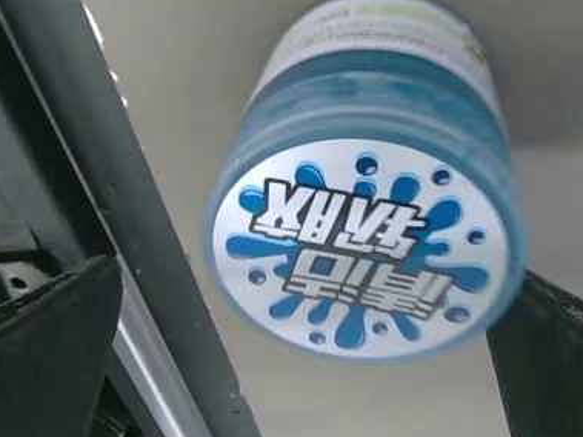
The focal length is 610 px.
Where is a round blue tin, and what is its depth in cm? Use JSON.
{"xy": [363, 228], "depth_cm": 11.3}
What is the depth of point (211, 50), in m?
0.175
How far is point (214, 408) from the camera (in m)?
0.312
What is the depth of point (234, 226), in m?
0.118
